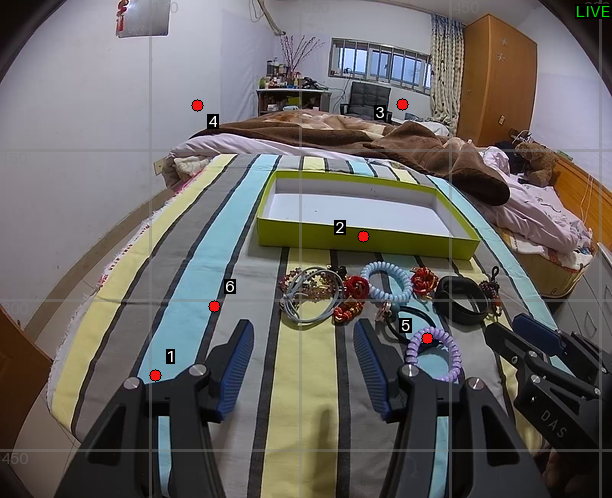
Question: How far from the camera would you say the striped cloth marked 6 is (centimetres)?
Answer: 19.0

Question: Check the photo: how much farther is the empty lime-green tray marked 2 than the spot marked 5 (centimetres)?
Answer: 7.7

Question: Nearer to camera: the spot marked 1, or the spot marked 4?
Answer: spot marked 1

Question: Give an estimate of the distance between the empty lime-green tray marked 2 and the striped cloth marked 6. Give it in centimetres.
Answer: 16.4

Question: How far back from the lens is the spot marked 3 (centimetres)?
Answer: 204.2

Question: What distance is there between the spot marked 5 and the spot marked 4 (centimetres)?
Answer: 190.4

